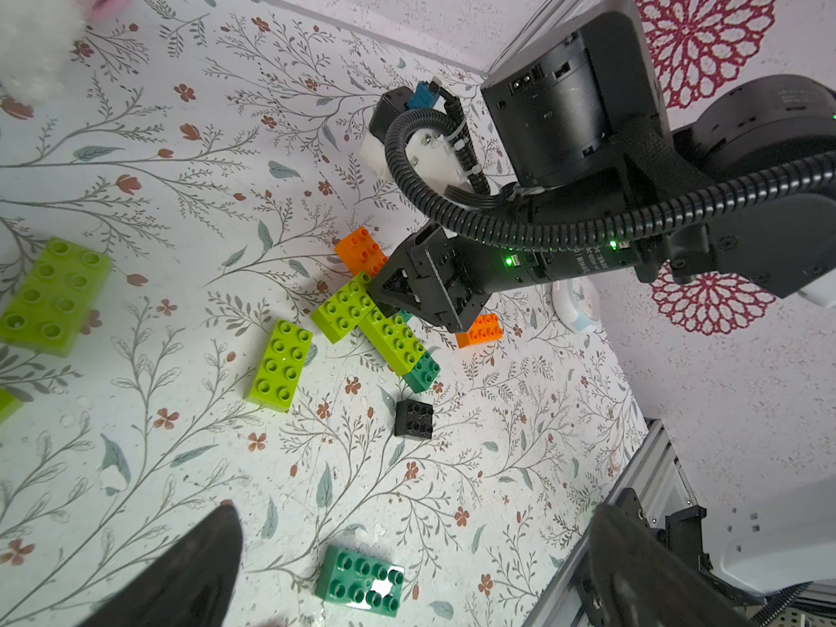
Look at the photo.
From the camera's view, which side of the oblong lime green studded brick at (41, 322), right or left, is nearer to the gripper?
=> right
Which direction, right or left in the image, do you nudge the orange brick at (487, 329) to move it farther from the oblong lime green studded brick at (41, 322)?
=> right
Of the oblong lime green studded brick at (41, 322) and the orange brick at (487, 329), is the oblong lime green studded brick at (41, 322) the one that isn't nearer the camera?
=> no
